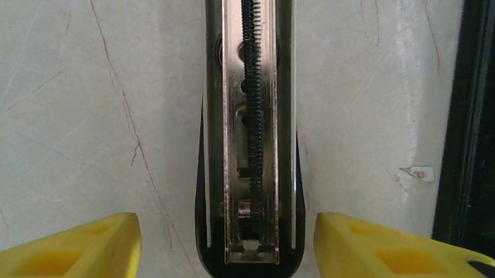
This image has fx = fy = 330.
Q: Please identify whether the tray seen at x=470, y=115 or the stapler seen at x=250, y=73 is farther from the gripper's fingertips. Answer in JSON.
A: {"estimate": "tray"}
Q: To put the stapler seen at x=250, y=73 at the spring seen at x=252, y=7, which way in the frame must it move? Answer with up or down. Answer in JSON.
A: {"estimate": "up"}
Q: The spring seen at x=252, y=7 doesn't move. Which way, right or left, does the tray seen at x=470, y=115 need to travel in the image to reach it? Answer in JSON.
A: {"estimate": "left"}
